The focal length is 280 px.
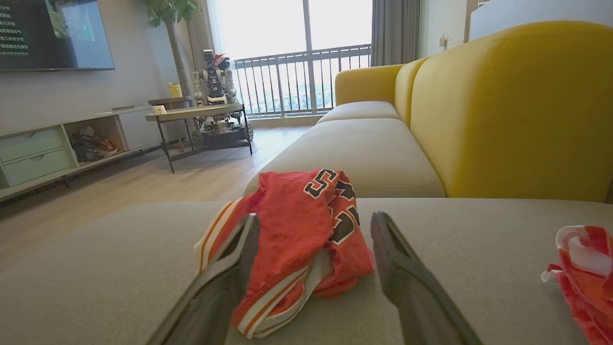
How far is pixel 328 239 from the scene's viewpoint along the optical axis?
27.6cm

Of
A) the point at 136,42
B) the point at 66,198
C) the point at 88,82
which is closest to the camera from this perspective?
the point at 66,198

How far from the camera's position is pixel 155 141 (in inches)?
108.50

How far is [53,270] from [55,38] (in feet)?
8.80

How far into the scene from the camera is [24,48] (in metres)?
1.97

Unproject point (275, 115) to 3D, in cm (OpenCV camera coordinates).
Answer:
(-42.8, -79.9, 398.0)

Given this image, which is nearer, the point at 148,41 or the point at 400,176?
the point at 400,176

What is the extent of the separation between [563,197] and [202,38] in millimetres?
4061

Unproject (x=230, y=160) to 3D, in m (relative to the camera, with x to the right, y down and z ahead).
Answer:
(-0.639, -0.102, 2.394)

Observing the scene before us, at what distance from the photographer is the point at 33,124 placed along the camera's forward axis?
2092mm

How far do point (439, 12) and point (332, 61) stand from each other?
1.58 meters

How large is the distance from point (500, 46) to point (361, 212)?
1.454 feet

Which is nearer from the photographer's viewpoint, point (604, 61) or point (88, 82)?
point (604, 61)

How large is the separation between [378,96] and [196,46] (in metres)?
2.54

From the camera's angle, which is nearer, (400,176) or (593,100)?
(593,100)

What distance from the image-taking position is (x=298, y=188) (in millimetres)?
315

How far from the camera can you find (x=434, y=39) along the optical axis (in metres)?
2.36

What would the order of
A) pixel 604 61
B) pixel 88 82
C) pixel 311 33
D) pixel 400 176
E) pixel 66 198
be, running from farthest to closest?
pixel 311 33 → pixel 88 82 → pixel 66 198 → pixel 400 176 → pixel 604 61

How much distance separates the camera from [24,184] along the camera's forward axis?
176.9 centimetres

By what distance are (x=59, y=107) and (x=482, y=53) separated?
293.6 centimetres

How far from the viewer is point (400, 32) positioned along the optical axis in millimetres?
3150

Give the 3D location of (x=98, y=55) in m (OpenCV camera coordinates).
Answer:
(-1.887, -1.059, 2.525)

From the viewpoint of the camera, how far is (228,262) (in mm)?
85
